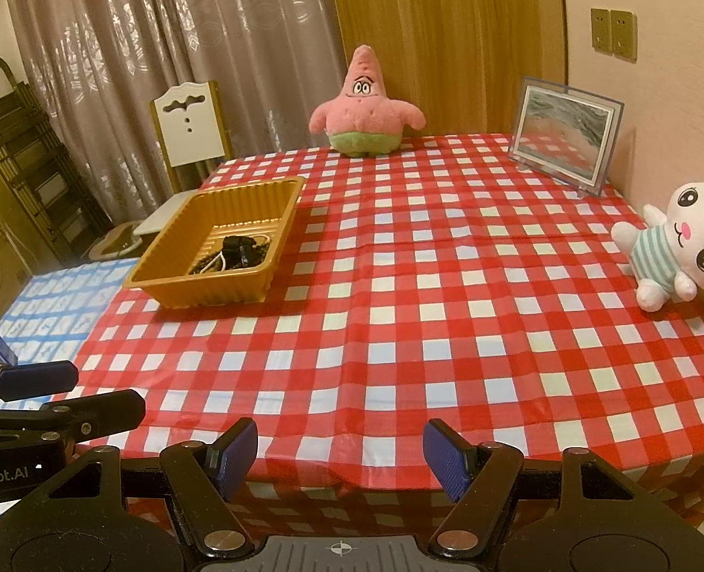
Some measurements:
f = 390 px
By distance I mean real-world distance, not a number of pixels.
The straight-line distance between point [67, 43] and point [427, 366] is 232 cm.
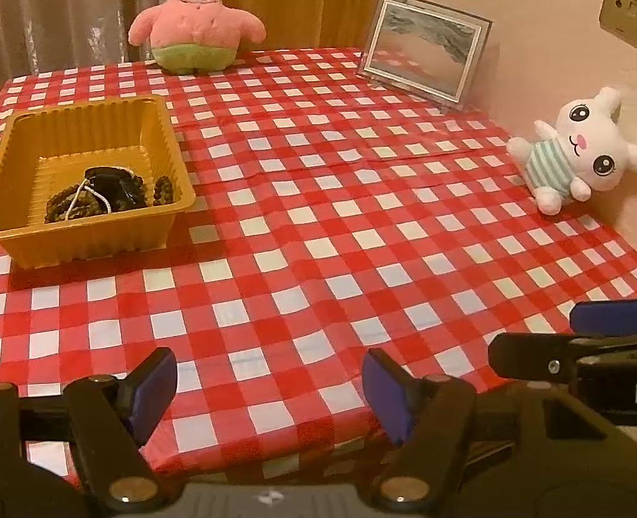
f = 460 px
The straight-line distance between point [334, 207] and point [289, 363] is 22 cm.
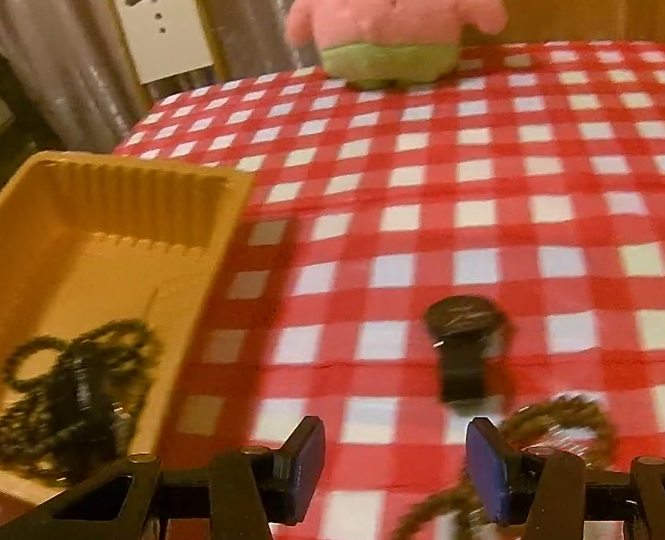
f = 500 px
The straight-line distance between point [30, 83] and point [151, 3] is 86 cm.
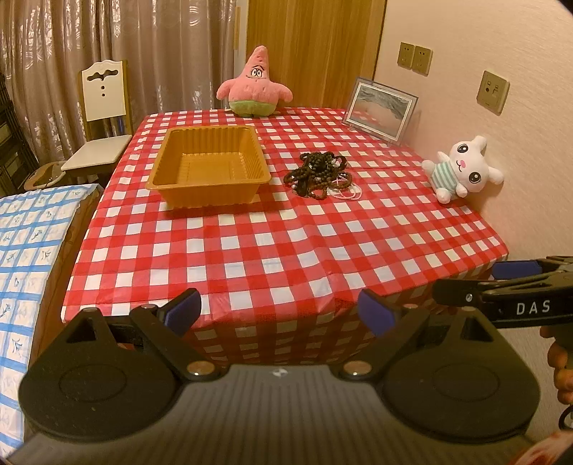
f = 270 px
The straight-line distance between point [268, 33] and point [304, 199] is 64 cm.
